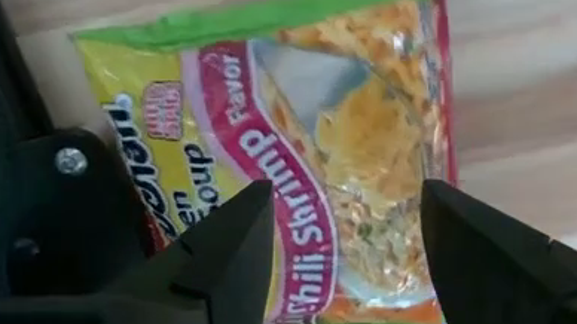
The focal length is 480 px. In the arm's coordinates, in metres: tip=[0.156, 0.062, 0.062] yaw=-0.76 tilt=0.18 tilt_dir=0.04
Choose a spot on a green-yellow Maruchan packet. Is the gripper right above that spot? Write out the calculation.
Green-yellow Maruchan packet: pixel (284, 89)
Spot straight below the gripper: (323, 158)
Gap right in the image ≈ -0.011 m
Gap up in the image ≈ 0.021 m
Image right, in the arm's axes = (cos(yaw), sin(yaw)) = (cos(-0.76), sin(-0.76)) = (0.725, -0.689)
Image up, in the arm's axes = (-sin(yaw), cos(yaw)) = (0.689, 0.725)
Move = gap right · image right + gap up · image up = -0.011 · (0.725, -0.689) + 0.021 · (0.689, 0.725) = (0.006, 0.023) m
Goal = tip + move = (0.156, 0.062) + (0.006, 0.023) = (0.162, 0.085) m
Distance to move = √(0.006² + 0.023²) = 0.024 m
Lined up (within 0.02 m)? 0.024 ≥ 0.02, so no
